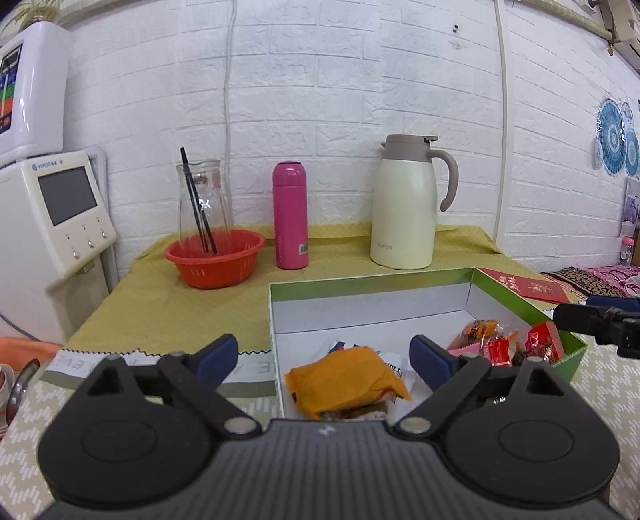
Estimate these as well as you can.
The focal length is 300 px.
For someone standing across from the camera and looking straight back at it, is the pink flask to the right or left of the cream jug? right
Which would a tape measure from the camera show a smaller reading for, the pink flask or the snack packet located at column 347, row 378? the snack packet
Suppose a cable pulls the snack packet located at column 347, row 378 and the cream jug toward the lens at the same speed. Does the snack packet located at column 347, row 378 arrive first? yes
